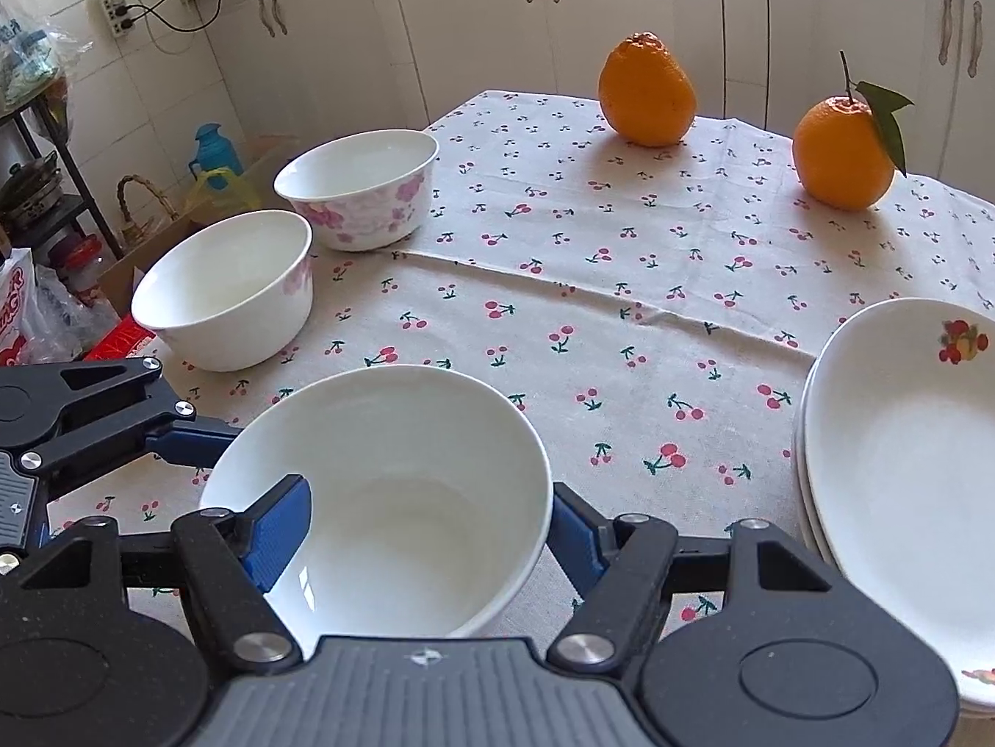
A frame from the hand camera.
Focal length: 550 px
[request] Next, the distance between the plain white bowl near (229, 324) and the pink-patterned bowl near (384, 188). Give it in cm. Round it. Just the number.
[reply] 12
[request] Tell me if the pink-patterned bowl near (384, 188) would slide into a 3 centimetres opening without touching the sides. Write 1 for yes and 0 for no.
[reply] 0
